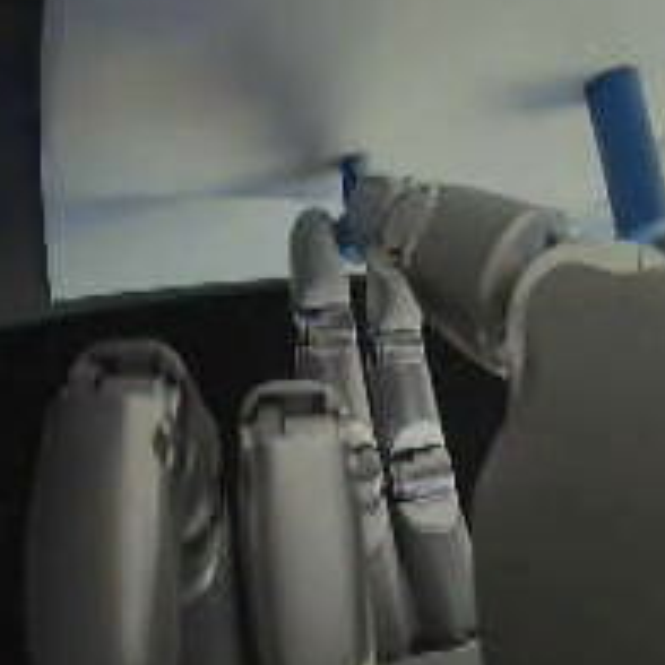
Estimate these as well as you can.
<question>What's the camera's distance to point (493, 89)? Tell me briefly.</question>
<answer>12.0 cm from the camera.</answer>
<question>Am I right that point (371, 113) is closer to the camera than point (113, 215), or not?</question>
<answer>yes</answer>
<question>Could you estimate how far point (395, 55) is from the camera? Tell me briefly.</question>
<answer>Roughly 10.2 cm from the viewpoint.</answer>
